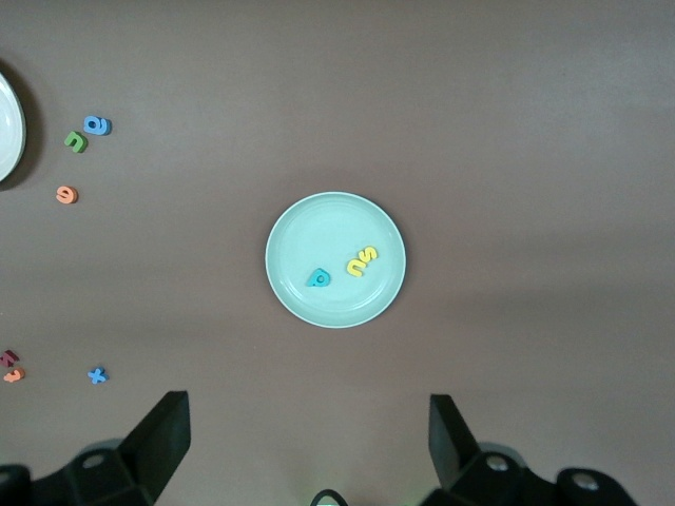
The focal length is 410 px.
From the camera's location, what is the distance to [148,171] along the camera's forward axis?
590 mm

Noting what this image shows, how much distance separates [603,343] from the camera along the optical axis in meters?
0.603

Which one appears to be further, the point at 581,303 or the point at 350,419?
the point at 350,419

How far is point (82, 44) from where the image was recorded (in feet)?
1.829

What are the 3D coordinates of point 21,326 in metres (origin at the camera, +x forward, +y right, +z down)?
(0.661, -0.521, 0.117)

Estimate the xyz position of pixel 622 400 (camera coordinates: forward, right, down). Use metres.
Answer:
(0.621, 0.435, 0.224)

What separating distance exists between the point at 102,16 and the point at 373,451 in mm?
760

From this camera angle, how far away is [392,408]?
65.0cm

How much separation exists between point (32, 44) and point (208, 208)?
32.5 centimetres

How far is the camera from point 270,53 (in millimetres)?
545

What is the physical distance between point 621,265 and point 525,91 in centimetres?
28.2

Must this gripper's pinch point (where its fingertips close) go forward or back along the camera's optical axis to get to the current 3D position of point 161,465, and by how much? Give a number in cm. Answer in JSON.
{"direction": "back", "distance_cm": 3.8}

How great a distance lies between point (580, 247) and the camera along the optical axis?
0.575 meters

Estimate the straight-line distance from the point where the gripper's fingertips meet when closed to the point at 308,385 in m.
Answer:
0.510

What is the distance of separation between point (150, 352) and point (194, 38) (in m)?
0.477

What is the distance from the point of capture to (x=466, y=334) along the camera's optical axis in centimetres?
61.4

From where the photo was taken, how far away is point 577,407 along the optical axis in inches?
24.76

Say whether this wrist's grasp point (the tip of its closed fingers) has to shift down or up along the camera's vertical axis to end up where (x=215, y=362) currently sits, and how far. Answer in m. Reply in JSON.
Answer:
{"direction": "down", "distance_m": 0.113}

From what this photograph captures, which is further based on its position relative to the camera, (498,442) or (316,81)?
(498,442)

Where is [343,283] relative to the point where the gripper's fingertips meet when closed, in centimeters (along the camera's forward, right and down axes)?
(44.2, 1.5, -1.8)

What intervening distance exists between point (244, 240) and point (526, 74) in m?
0.449

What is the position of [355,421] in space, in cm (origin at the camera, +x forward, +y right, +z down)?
(65.9, 2.6, 27.0)

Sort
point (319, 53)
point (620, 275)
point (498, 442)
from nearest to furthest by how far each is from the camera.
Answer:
1. point (319, 53)
2. point (620, 275)
3. point (498, 442)

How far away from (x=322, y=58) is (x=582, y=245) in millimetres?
445

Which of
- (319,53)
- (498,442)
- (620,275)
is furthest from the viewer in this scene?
(498,442)

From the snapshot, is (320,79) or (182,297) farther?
(182,297)

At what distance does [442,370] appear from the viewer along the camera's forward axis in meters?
0.630
